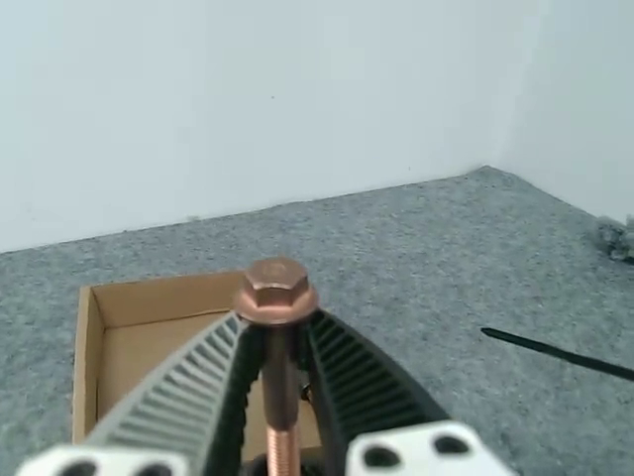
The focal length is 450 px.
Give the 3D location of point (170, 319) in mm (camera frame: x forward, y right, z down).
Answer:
(358, -114, 61)

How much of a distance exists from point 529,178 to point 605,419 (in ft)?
1.34

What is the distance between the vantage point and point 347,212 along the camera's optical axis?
0.53 m

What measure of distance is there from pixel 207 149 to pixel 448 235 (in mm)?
276

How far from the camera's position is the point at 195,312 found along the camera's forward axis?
0.36 metres

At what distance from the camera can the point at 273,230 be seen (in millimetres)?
483

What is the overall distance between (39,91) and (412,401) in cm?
38.3

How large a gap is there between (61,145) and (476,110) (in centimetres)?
49.1

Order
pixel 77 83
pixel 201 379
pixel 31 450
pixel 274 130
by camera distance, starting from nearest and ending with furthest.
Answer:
pixel 201 379 → pixel 31 450 → pixel 77 83 → pixel 274 130

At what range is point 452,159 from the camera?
628 mm

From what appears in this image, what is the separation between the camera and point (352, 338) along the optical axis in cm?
10.5

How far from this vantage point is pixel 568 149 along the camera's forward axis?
1.934 feet

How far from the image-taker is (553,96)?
590mm

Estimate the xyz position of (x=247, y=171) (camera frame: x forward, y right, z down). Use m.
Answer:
(0.480, -0.072, -0.077)

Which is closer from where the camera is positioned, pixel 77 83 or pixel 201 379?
pixel 201 379

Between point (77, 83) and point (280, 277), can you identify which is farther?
point (77, 83)

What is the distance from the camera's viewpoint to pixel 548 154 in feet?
2.02

